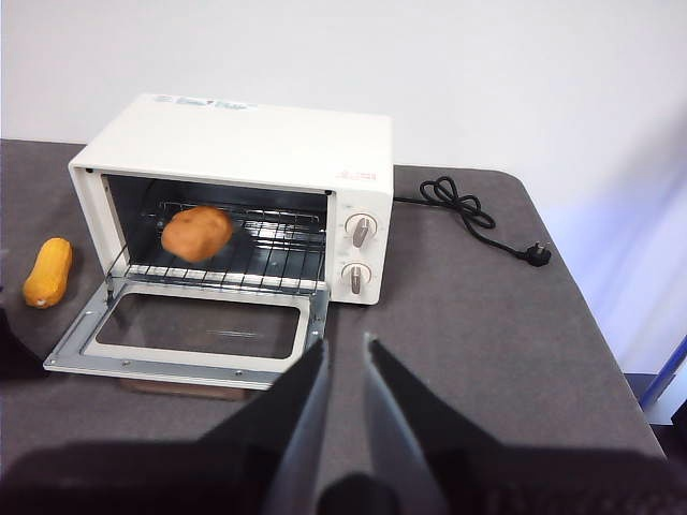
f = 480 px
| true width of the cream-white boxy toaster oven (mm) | 359 |
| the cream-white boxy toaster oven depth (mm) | 545 |
